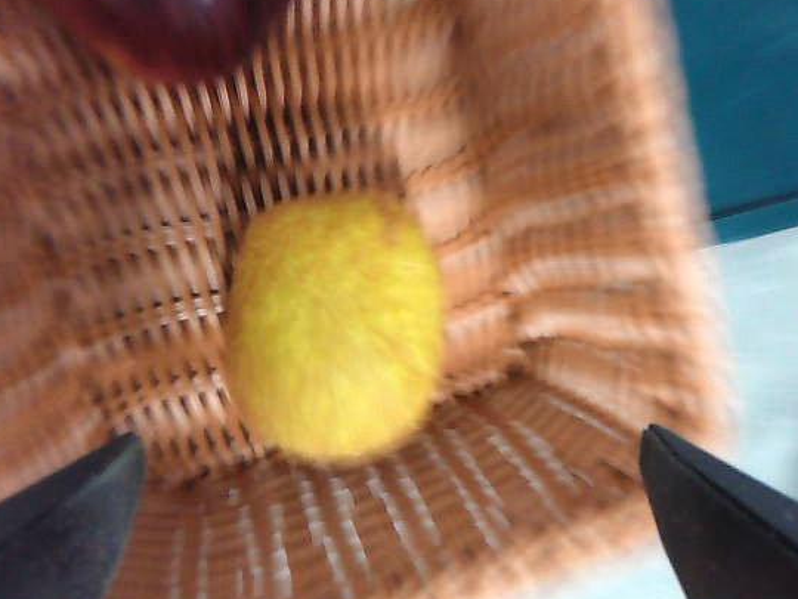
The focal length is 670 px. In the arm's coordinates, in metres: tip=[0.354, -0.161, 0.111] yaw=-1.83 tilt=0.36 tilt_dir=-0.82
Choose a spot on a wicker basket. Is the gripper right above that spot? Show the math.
Wicker basket: at (86, 197)
Where the gripper would land: (372, 407)
Error right in the image ≈ -0.071 m
Error up in the image ≈ 0.052 m
Image right, in the arm's axes = (cos(yaw), sin(yaw)) = (cos(-1.83), sin(-1.83)) = (-0.256, -0.967)
Image up, in the arm's axes = (-sin(yaw), cos(yaw)) = (0.967, -0.256)
Move = error right × image right + error up × image up = -0.071 × (-0.256, -0.967) + 0.052 × (0.967, -0.256) = (0.068, 0.055) m
Target = tip + move = (0.354, -0.161) + (0.068, 0.055) = (0.422, -0.106) m
Distance to move = √(0.068² + 0.055²) = 0.087 m
Lined up (within 0.02 m)? 0.087 ≥ 0.02, so no
